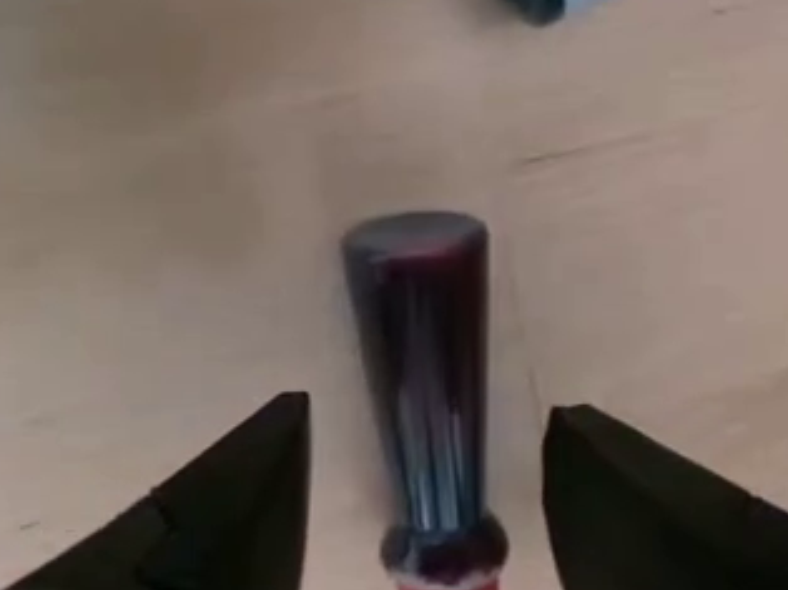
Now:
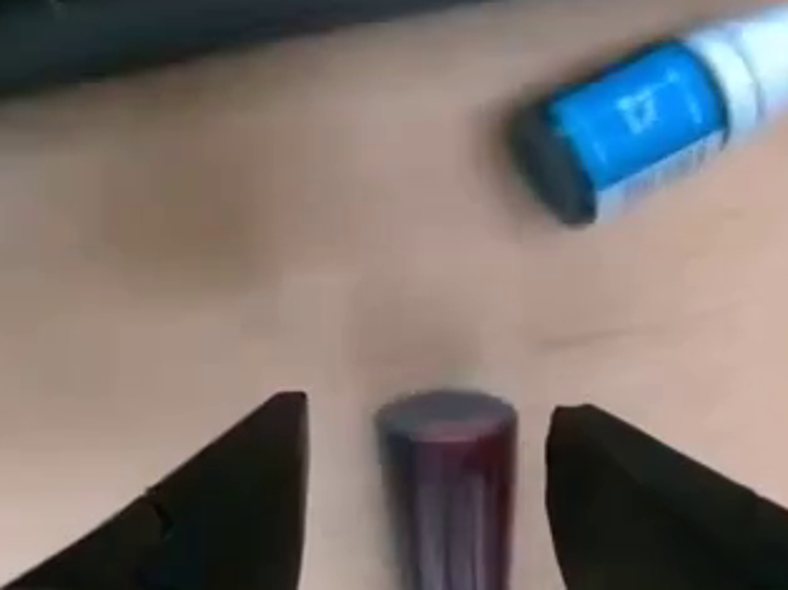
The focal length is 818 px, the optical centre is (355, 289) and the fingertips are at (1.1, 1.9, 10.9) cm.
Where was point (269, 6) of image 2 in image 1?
out of view
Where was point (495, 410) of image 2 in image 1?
[463, 225]
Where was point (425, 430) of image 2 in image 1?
[391, 247]
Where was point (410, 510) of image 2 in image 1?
[385, 354]
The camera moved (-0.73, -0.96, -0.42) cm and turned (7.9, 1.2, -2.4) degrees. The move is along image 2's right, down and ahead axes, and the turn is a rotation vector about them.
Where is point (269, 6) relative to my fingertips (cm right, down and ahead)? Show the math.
Same point in image 1: out of view, so can't triangulate
Depth ~ 9.5 cm
Right of the camera = (x - centre x) * depth / focal length = (269 - 355) * 9.5 / 818 = -1.0 cm
Down from the camera = (y - centre y) * depth / focal length = (6 - 289) * 9.5 / 818 = -3.3 cm
Offset = (right, down, depth) - fingertips = (-1.0, -3.3, 9.5) - (1.1, 1.9, 10.9) = (-2.1, -5.2, -1.4) cm
Between the fingers? no
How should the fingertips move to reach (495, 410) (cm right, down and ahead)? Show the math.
Same point in image 1: (463, 225)
Lens distortion: small
With the camera's turn undone = (463, 225) rotated by (-7.9, -1.2, 2.4) degrees = (446, 342)
Parallax in y = 342 - 410 = -68 px
Pixels from centre = 342 - 289 = 53 px
Depth = (focal length * move down - pixels from centre * move ahead) / parallax = (818 * (-0.96) - 53 * (-0.42)) / (-68) = (-785.28 - (-22.26)) / (-68) = -763.02 / (-68) = 11.2 cm
Right of the camera = (x - centre x) * depth / focal length = (495 - 355) * 11.2 / 818 = 1.9 cm
Down from the camera = (y - centre y) * depth / focal length = (410 - 289) * 11.2 / 818 = 1.7 cm
Offset = (right, down, depth) - fingertips = (1.9, 1.7, 11.2) - (1.1, 1.9, 10.9) = (0.8, -0.2, 0.3) cm
Between the fingers? yes
